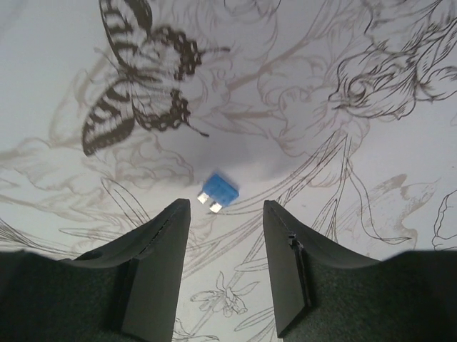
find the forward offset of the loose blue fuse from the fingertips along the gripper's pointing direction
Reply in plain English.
Looks like 1.4 cm.
